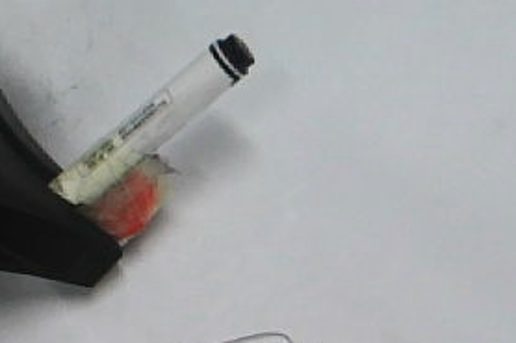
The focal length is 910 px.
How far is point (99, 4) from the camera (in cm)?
40.2
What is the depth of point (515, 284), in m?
0.290
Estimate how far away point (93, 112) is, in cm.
38.2
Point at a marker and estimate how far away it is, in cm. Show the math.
Pixel: (223, 65)
Edge pixels: (66, 199), (244, 45)
Apparent size = sqrt((244 - 66)^2 + (199 - 45)^2) = 235 px
Physical size ≈ 8.2 cm
Distance from the camera = focal length * physical size / apparent size = 910 * 8.2 / 235 = 31.8 cm
